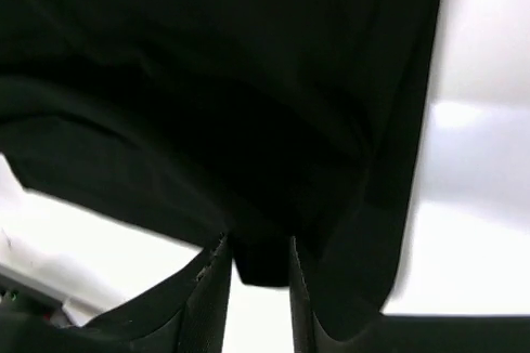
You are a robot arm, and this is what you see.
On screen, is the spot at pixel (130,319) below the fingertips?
Yes
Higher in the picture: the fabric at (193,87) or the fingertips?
The fabric at (193,87)
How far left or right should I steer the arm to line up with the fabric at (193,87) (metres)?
Left 0.034 metres
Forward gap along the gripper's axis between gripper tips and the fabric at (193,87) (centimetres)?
Around 8.4 centimetres
